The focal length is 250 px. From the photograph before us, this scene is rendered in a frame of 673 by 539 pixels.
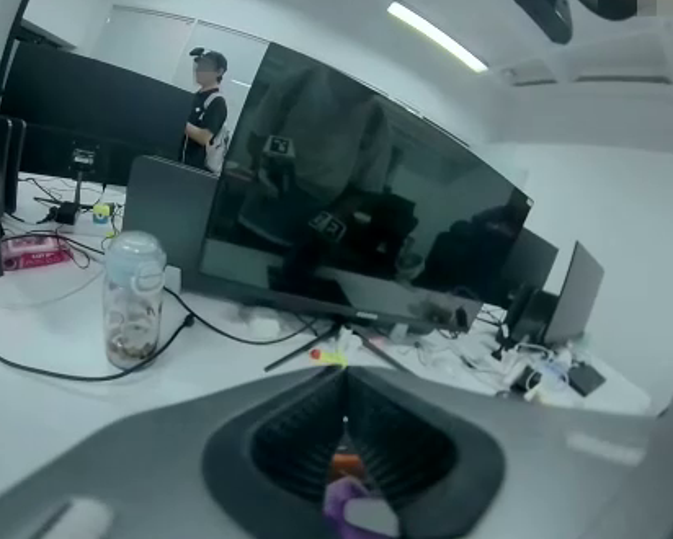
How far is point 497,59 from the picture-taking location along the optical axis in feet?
7.382

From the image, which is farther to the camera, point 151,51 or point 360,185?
point 151,51

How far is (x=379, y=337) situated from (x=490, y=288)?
0.300 m

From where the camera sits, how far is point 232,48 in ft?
6.320

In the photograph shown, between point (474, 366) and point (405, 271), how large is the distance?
41.4 cm

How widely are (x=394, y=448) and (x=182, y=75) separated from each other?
3268 mm

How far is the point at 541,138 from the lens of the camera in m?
2.339

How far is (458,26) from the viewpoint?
198.7 centimetres

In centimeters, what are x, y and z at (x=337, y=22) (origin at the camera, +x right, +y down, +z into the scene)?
(0.1, -281.9, 202.5)

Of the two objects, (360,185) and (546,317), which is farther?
(546,317)

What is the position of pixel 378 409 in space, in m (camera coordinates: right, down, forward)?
(0.016, 0.054, 0.089)

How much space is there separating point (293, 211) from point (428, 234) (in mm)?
248

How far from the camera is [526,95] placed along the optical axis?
8.275 ft

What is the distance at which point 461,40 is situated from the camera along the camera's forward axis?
7.165 ft

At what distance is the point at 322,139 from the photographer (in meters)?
0.316

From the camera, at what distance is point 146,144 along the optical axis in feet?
2.096

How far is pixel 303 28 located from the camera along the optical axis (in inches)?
78.38

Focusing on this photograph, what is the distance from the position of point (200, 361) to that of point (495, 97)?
4.503 metres

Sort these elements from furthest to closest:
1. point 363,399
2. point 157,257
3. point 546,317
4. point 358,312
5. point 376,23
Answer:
point 376,23 → point 546,317 → point 358,312 → point 157,257 → point 363,399

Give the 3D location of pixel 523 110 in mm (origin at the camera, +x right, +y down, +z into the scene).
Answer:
(2690, -2221, 2574)

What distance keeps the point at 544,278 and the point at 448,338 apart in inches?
31.82

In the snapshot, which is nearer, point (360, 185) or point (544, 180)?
point (360, 185)

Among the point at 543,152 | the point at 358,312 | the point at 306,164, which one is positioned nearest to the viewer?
the point at 306,164
